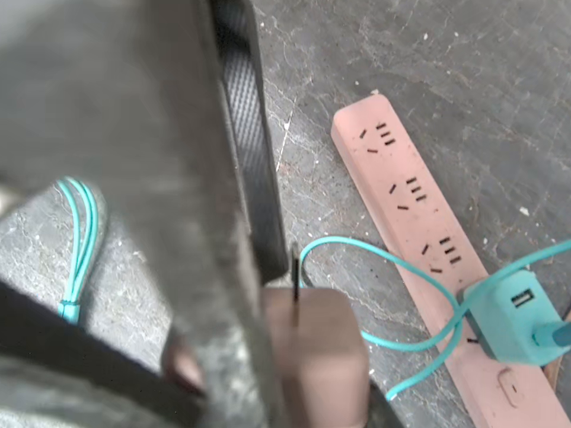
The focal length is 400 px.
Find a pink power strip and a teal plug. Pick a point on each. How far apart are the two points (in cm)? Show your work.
Pink power strip: at (511, 401), depth ≈ 23.0 cm
Teal plug: at (514, 319), depth ≈ 20.2 cm
Difference across the image ≈ 5.5 cm
Depth difference = 23.0 - 20.2 = 2.8 cm
Total distance = sqrt(difference across the image^2 + depth difference^2) = sqrt(5.5^2 + 2.8^2) = 6.2 cm
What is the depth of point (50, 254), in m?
0.287
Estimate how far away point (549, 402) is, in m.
0.230
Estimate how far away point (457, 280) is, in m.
0.253
